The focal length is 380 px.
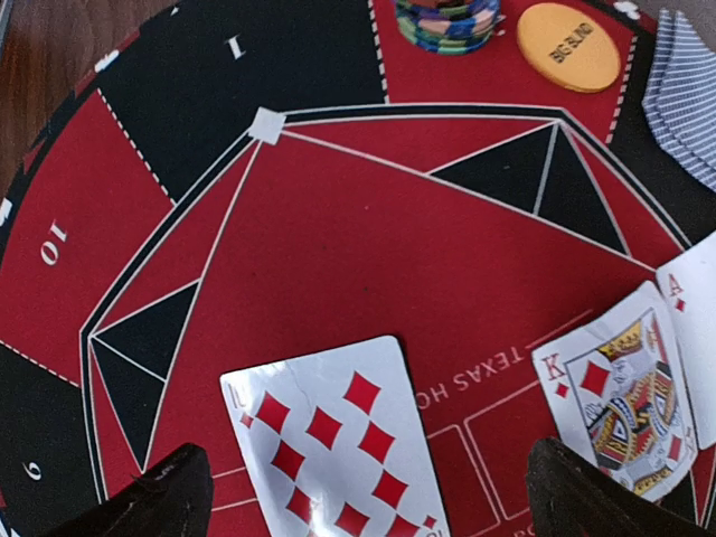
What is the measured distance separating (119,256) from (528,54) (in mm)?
181

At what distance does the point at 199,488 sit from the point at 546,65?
0.615 feet

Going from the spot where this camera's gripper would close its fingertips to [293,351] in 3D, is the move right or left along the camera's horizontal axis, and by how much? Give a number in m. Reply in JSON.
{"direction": "left", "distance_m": 0.024}

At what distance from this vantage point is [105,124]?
0.137m

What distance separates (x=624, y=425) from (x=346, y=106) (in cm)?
15.3

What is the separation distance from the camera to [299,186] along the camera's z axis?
127 millimetres

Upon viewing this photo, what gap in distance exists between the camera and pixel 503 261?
0.120 meters

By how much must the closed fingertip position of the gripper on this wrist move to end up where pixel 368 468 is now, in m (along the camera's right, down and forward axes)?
(0.000, 0.012, 0.020)

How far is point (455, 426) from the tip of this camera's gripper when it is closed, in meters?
0.036

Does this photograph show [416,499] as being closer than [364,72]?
Yes

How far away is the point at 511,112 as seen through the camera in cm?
12.7

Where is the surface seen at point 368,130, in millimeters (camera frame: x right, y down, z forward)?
(2, -48, 129)

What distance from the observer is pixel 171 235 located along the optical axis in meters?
0.128

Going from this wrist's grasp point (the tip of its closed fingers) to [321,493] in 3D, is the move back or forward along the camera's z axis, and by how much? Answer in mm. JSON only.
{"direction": "forward", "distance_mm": 20}

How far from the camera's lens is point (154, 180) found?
5.17 inches

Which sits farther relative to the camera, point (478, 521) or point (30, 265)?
point (30, 265)

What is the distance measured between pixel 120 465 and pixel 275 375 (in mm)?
84

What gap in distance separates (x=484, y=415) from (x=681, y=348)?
0.281 feet

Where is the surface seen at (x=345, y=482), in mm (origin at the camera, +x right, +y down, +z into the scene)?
(-6, 72, 112)

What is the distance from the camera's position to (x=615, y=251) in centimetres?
11.8

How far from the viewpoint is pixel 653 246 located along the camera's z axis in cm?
11.7

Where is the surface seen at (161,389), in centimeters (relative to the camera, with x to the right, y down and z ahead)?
(-7.4, 4.6, 12.1)

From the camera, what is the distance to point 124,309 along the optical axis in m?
0.126

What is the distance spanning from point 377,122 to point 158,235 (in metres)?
0.091
